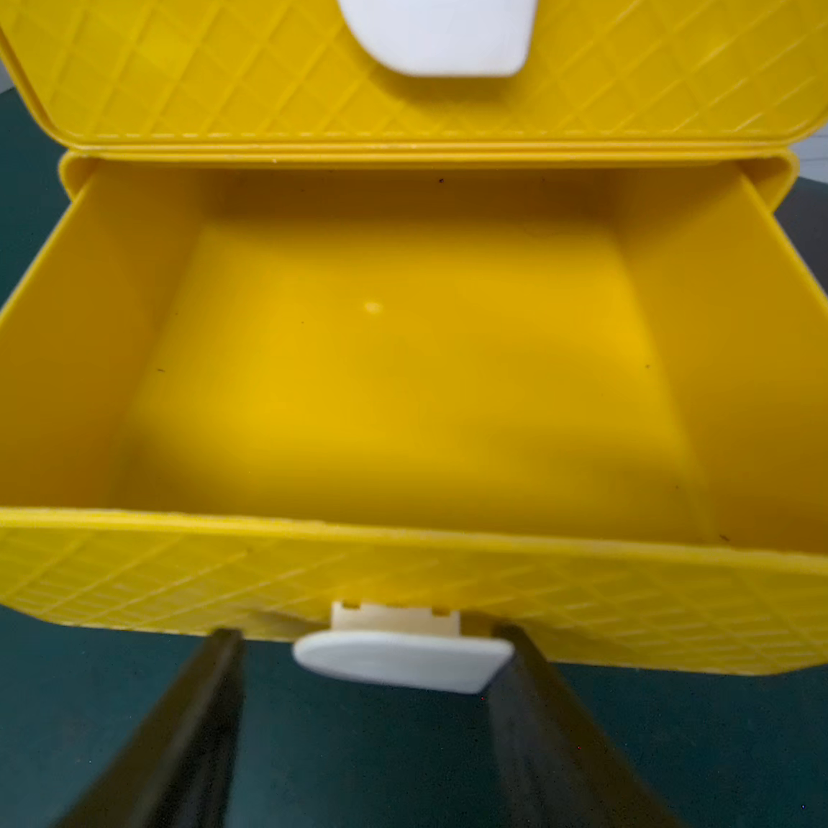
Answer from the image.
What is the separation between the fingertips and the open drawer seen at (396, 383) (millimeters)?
93 mm
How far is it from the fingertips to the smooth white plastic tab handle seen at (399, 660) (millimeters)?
8 mm
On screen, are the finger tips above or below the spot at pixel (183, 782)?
above
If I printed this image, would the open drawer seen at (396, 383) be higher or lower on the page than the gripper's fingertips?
higher
